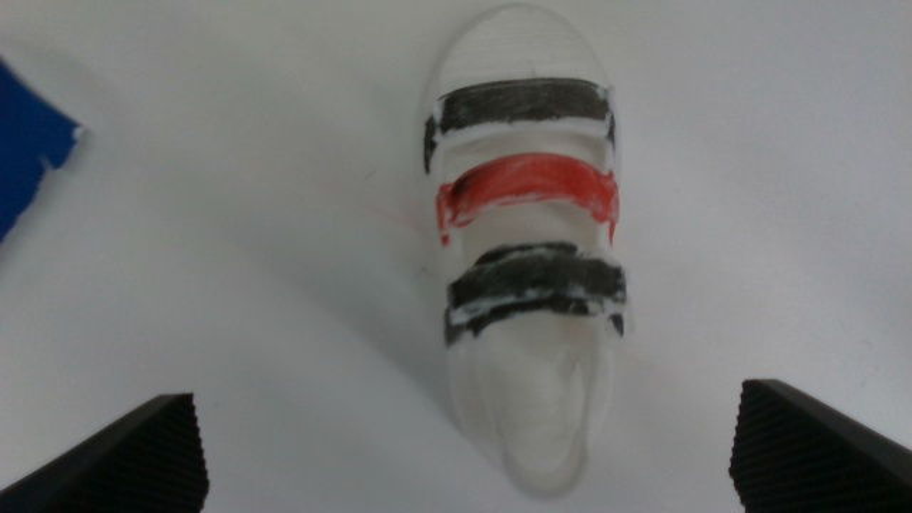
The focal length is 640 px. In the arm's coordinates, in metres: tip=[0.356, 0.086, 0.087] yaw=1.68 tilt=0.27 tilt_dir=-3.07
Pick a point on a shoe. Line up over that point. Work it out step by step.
Shoe: pixel (526, 271)
Going straight down, the gripper lands at: (477, 375)
Offset right in the image ≈ 0.011 m
Offset up in the image ≈ 0.028 m
Image right, in the arm's axes = (cos(yaw), sin(yaw)) = (cos(1.68), sin(1.68)) = (-0.109, 0.994)
Image up, in the arm's axes = (-sin(yaw), cos(yaw)) = (-0.994, -0.109)
Move = offset right × image right + offset up × image up = 0.011 × (-0.109, 0.994) + 0.028 × (-0.994, -0.109) = (-0.029, 0.008) m
New position = tip + move = (0.356, 0.086) + (-0.029, 0.008) = (0.327, 0.094) m
Distance to move = √((-0.029)² + 0.008²) = 0.030 m
Lined up to begin with (within 0.02 m)? 0.030 ≥ 0.02, so no
